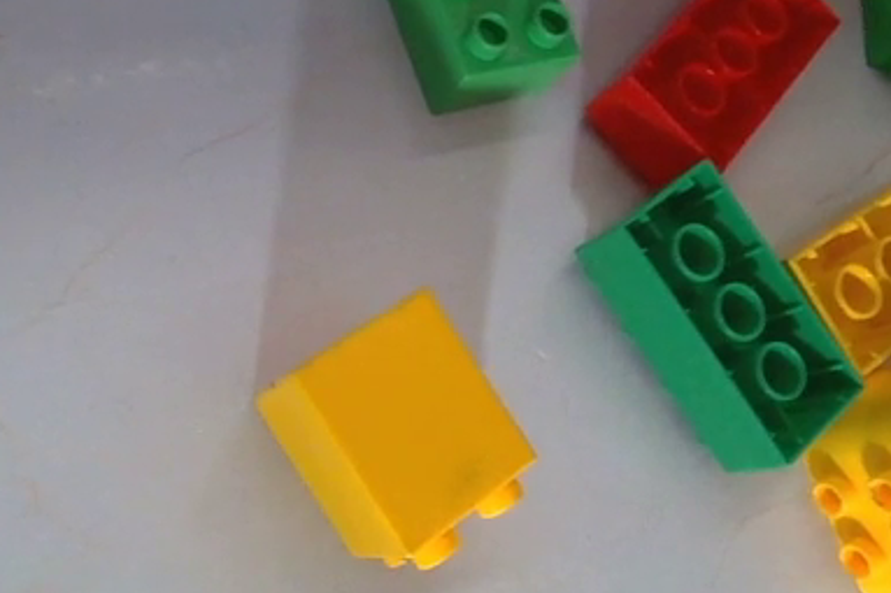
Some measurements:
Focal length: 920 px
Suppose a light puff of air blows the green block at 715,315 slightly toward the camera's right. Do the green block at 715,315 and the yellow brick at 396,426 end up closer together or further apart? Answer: further apart
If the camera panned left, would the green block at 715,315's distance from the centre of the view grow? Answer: yes
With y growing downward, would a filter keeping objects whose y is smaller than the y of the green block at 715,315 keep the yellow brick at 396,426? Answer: no
